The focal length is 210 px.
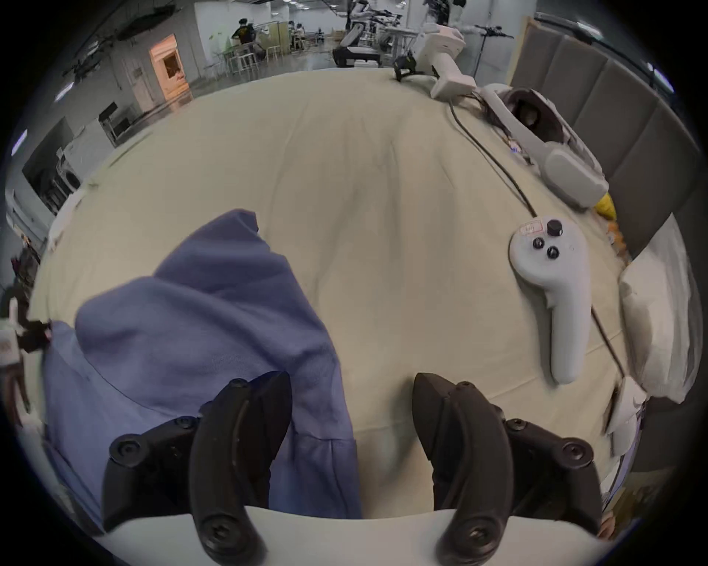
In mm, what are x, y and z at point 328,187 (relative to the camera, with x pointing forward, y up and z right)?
(148, 73, -20)

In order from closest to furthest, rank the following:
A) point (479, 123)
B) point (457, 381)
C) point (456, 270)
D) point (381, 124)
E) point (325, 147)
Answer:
point (457, 381), point (456, 270), point (325, 147), point (381, 124), point (479, 123)

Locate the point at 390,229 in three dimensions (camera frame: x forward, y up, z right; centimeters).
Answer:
(13.4, 3.6, 2.4)

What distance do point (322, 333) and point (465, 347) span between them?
8.1 centimetres

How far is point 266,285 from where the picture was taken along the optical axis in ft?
0.392

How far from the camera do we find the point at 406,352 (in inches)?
4.08

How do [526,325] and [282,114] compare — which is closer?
[526,325]

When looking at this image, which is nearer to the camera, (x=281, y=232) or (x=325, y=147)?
(x=281, y=232)

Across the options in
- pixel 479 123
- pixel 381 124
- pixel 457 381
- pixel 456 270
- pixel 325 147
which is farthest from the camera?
pixel 479 123

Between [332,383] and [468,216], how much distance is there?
151mm

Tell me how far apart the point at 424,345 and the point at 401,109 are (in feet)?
1.010

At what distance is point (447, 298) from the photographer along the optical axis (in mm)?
116

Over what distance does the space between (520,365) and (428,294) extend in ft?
0.267

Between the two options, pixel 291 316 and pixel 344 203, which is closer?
pixel 291 316

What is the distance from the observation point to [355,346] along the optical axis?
4.08 inches

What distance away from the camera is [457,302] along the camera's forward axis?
11.6cm

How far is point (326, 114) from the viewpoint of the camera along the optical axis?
208mm

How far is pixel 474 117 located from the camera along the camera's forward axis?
0.804ft

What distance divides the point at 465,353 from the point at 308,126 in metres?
0.264

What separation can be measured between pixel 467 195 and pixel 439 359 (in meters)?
0.137

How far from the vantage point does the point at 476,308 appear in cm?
11.5

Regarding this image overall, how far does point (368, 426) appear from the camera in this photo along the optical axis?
8.7 cm

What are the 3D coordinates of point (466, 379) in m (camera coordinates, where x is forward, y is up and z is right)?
(0.098, -0.053, 0.063)
